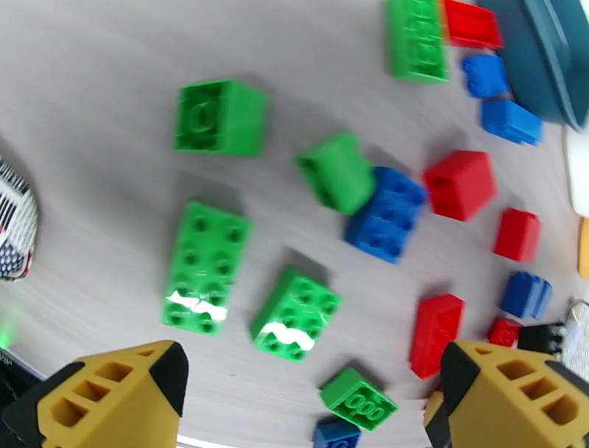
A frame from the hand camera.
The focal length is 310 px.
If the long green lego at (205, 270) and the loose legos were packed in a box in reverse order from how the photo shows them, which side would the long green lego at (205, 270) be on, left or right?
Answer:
right
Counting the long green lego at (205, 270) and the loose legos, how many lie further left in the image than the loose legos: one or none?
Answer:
one
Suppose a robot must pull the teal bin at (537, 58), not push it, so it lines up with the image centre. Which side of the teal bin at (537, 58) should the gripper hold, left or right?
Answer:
left
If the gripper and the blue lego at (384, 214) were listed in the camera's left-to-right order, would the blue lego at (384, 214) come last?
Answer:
yes
